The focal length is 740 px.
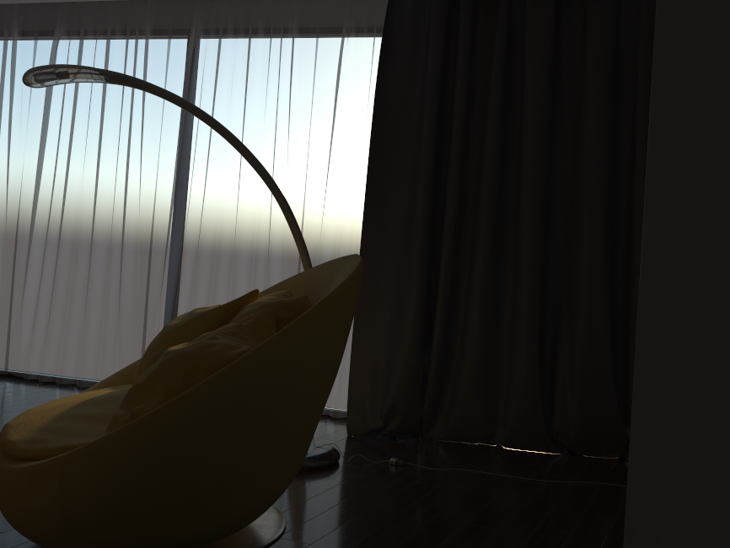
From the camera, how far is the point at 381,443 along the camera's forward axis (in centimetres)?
412

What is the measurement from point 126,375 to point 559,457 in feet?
7.30

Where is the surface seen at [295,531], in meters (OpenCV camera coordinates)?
(-0.24, 0.92, 2.73)

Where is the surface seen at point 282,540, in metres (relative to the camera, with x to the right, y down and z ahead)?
(-0.28, 0.91, 2.64)

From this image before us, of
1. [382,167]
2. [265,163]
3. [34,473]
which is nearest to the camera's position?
[34,473]

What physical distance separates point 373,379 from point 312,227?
1134mm

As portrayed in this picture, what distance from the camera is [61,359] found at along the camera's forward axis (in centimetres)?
544

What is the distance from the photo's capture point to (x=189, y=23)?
5.18 m

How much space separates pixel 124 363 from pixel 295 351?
11.3 feet

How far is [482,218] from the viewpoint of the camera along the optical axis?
404 centimetres

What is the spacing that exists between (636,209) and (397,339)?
149 centimetres

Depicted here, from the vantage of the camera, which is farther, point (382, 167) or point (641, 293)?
point (382, 167)

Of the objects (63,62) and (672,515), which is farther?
(63,62)

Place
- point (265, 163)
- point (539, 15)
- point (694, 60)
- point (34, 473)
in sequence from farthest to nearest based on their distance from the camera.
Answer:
point (265, 163)
point (539, 15)
point (34, 473)
point (694, 60)

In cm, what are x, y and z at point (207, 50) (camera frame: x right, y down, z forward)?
(-104, -150, 510)

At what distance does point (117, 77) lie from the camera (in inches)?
139

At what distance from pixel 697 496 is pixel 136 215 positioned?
5.06m

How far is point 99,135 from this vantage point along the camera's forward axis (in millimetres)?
5344

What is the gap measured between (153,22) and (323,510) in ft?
12.3

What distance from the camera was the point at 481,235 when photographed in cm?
404

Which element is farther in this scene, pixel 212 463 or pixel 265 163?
pixel 265 163

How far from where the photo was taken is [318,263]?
474cm

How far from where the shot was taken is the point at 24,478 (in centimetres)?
212
